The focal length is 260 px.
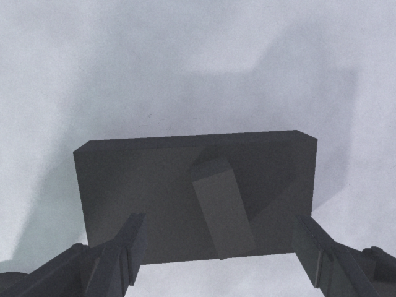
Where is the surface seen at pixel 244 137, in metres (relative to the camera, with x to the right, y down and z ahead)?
(0.043, -0.010, 0.243)

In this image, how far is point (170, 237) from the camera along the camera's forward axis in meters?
0.24

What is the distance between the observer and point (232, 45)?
245 millimetres

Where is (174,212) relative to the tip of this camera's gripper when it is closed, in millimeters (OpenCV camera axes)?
(-33, 11, 86)

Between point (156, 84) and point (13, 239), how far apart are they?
22.4 cm

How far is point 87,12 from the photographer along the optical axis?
0.23 metres

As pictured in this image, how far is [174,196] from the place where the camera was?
0.23 metres

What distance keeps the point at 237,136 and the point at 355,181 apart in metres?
0.15

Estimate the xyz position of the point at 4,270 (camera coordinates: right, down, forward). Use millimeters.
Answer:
(-212, 134, 287)

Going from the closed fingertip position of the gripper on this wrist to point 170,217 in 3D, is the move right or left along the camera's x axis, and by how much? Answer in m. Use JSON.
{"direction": "left", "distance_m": 0.037}

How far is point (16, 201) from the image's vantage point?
268mm

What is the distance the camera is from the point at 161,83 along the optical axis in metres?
0.25

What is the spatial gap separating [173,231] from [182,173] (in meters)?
0.06

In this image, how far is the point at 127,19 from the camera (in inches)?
9.16

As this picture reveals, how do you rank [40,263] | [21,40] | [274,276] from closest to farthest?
[21,40], [40,263], [274,276]

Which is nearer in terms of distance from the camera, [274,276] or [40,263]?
[40,263]

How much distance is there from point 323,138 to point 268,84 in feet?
0.28

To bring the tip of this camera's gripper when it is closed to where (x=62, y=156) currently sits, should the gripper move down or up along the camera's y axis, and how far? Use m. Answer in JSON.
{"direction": "up", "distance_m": 0.038}

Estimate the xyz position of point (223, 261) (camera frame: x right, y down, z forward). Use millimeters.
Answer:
(30, 131, 304)

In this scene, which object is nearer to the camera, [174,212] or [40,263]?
[174,212]

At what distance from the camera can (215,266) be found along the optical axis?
30.6 centimetres

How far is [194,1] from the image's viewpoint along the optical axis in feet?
0.76

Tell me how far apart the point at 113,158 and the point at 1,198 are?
0.472 ft

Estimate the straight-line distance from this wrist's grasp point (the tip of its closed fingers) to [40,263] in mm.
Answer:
245

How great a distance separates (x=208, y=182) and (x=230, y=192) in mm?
19

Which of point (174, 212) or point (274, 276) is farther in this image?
point (274, 276)

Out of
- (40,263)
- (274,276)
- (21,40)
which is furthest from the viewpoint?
(274,276)
